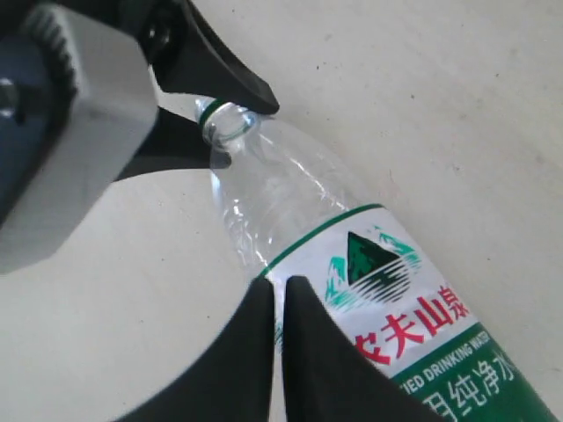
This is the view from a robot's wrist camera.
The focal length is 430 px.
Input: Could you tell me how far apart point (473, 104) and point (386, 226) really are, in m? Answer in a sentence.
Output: The distance is about 0.08 m.
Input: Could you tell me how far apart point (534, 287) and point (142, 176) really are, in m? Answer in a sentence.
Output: The distance is about 0.22 m.
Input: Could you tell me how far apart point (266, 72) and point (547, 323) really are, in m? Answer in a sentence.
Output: The distance is about 0.18 m.
